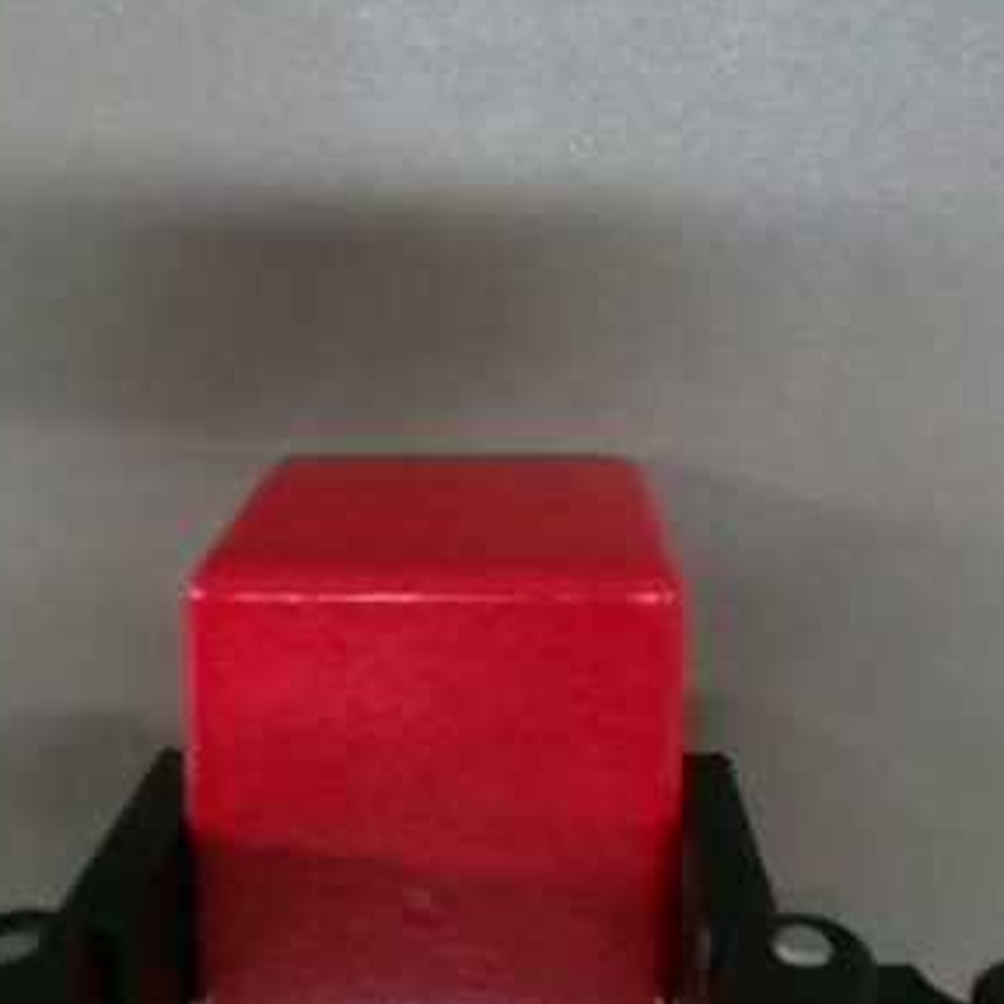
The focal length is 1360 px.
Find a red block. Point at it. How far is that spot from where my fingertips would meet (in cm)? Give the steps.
Where the fingertips would meet: pixel (440, 825), depth ≈ 16.4 cm
Red block: pixel (432, 638), depth ≈ 13.6 cm
Ahead = object depth - fingertip depth = 13.6 - 16.4 = -2.8 cm
Right of the fingertips ≈ 0.1 cm
Down from the fingertips ≈ -3.0 cm
Straight-line distance = √(ahead² + right² + down²) = √((-2.8)² + 0.1² + (-3.0)²) = 4.1 cm
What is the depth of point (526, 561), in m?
0.139
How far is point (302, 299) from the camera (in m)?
0.173
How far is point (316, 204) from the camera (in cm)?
17.1
